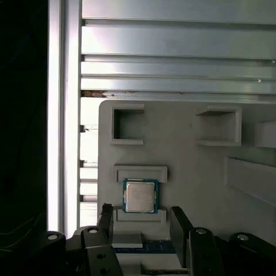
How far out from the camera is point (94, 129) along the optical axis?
258 mm

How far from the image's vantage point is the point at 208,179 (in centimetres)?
25.7

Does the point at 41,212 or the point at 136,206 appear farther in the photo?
the point at 41,212

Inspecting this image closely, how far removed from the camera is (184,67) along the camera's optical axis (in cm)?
26.2

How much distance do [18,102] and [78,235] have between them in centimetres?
112.2

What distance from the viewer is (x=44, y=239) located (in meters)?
0.097

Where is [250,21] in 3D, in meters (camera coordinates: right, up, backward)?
(0.128, 0.132, -0.263)

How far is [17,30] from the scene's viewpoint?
3.505ft

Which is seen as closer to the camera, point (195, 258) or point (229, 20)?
point (195, 258)

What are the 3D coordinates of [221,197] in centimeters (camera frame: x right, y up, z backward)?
(9.4, -6.7, -25.8)

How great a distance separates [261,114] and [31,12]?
1184 mm

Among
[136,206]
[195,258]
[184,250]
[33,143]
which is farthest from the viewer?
[33,143]

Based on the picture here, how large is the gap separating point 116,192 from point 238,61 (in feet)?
0.667

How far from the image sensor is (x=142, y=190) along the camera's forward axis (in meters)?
0.241

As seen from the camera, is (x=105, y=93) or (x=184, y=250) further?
(x=105, y=93)

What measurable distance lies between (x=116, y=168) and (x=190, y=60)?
14.8 cm

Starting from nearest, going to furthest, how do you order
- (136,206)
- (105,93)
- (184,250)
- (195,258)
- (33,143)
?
1. (195,258)
2. (184,250)
3. (136,206)
4. (105,93)
5. (33,143)

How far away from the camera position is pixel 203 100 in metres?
0.264

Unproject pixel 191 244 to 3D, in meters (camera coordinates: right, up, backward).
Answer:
(0.024, -0.047, -0.101)

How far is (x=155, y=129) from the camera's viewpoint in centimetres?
25.4

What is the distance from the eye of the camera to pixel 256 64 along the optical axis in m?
0.265

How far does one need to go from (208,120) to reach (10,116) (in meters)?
1.069

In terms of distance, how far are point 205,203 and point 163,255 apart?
7.6cm
